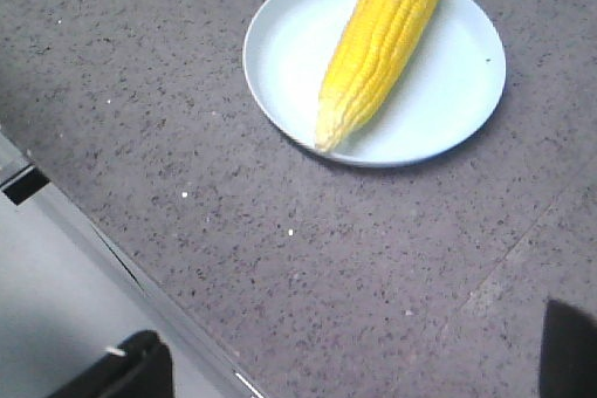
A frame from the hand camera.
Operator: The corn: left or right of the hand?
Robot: right
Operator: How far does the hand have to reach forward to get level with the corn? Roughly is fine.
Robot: 31 cm
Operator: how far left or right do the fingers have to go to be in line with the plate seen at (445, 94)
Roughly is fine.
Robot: right: 6 cm
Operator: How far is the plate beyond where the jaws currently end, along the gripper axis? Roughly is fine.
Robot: 32 cm
